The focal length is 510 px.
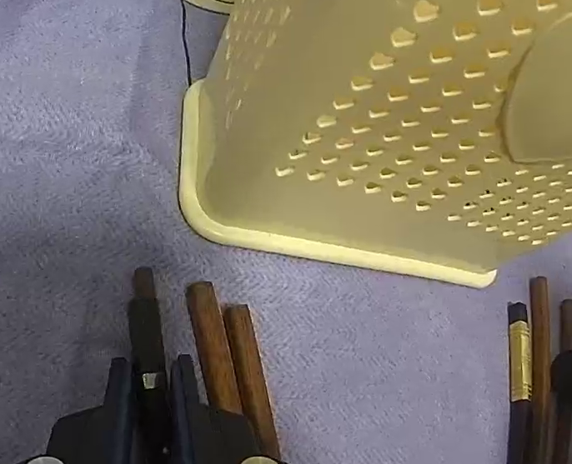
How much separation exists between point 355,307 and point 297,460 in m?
0.053

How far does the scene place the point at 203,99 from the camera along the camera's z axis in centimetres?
15.8

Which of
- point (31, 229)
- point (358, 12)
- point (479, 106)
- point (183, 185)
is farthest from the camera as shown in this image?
point (183, 185)

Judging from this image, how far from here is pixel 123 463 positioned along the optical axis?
0.245ft

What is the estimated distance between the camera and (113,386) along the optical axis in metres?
0.096

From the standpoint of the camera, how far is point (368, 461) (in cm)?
14.5

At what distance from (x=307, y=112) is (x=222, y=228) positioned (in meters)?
0.055

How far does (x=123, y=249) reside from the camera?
0.448 ft

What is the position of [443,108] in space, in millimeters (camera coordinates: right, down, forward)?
(34, -25, 103)

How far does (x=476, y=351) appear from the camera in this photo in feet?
0.604

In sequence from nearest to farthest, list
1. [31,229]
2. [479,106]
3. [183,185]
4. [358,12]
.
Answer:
1. [358,12]
2. [479,106]
3. [31,229]
4. [183,185]

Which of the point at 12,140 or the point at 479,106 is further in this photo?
the point at 12,140

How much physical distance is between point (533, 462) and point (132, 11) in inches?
9.14

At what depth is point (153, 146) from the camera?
15.5 centimetres

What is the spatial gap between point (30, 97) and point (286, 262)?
96 millimetres

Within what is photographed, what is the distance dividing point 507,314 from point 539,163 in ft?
0.323

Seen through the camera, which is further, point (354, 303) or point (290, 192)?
point (354, 303)

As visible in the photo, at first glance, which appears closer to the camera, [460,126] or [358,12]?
[358,12]

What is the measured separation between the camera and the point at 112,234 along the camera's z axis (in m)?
0.137

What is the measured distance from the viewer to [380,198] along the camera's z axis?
139 mm

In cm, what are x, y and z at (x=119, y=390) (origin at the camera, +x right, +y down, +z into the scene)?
(-3.2, 3.2, 9.5)

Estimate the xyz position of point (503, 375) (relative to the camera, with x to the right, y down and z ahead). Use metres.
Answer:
(0.089, 0.054, 0.186)
